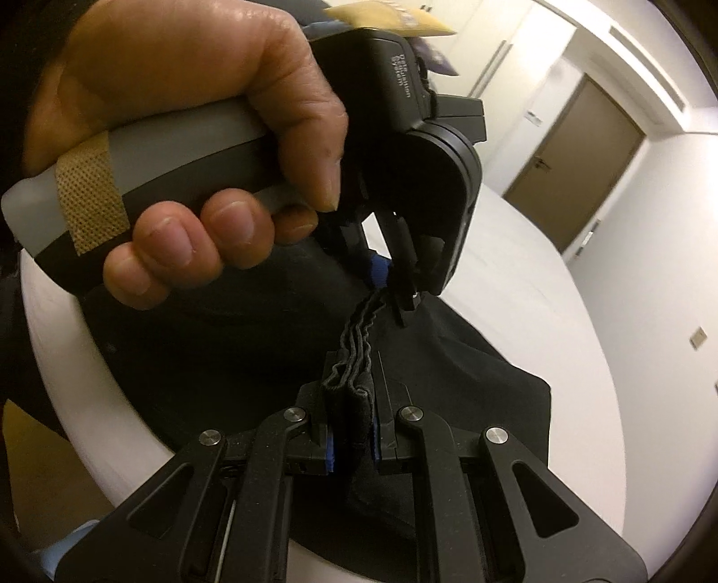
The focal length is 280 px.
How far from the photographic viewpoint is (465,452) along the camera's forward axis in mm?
66

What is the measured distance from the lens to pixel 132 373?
11.0 centimetres

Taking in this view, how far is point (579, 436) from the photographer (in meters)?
0.301

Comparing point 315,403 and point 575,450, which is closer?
point 315,403

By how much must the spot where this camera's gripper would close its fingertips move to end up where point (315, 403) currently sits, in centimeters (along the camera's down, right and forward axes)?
(-0.3, -1.5, -4.4)

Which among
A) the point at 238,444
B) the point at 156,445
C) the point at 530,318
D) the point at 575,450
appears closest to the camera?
the point at 238,444

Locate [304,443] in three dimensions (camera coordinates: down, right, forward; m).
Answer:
(0.040, -0.015, 0.069)

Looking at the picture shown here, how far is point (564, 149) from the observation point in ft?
6.750

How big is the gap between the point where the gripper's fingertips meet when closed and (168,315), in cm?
11.9

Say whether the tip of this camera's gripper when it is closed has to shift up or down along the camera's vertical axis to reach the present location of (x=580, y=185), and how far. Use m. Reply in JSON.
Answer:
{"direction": "up", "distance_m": 1.319}

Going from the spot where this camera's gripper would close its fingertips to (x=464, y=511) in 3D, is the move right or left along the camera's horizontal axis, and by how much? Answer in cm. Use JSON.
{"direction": "right", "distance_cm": 2.0}

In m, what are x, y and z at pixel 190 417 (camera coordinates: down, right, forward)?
(0.058, -0.084, 0.111)

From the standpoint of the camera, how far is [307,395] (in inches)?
3.57

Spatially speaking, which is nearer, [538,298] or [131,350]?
[131,350]

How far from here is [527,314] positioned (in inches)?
18.02

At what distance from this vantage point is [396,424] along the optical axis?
0.075 m

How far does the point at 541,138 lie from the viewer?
86.59 inches

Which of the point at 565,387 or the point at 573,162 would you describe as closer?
the point at 565,387

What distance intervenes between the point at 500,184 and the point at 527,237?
7.557 ft

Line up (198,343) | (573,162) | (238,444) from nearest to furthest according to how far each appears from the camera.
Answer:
(238,444) < (198,343) < (573,162)

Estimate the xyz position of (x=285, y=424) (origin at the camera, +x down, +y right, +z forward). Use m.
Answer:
(0.036, -0.021, 0.072)

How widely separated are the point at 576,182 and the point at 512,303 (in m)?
3.059

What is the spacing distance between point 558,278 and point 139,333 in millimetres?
1080

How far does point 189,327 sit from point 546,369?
1.562 feet

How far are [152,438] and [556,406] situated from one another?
0.465 m

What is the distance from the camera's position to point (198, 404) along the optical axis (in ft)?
0.384

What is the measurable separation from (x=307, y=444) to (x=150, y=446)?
0.107 meters
